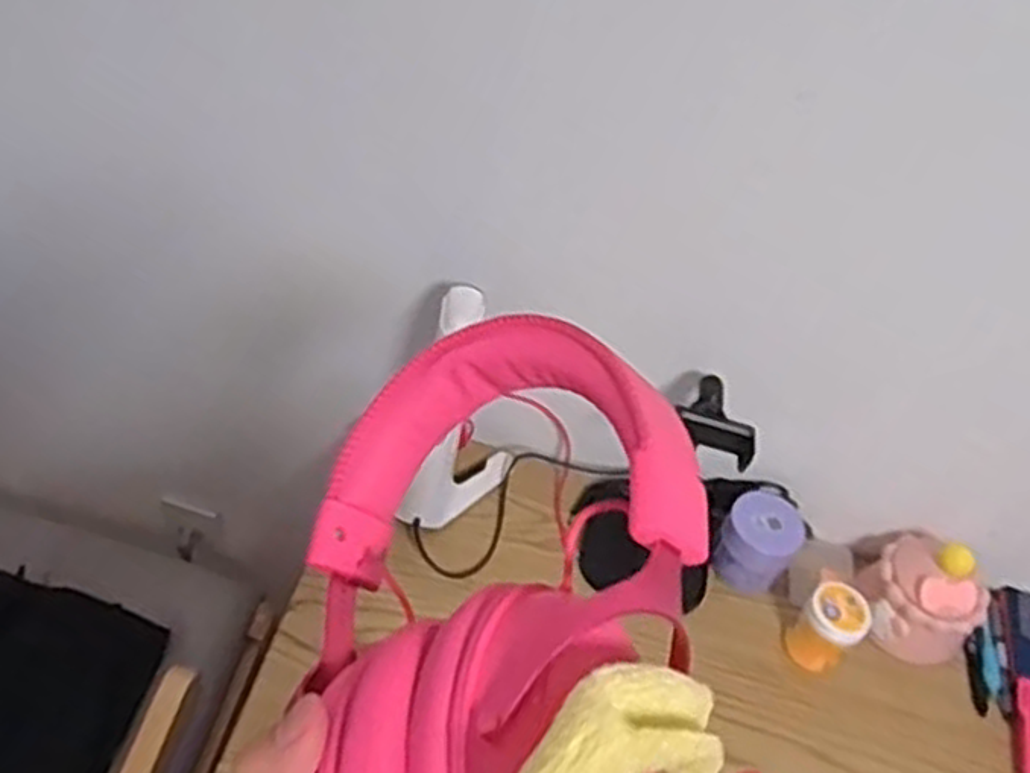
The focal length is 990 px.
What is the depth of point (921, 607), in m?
0.86
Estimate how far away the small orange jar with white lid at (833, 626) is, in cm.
89.3
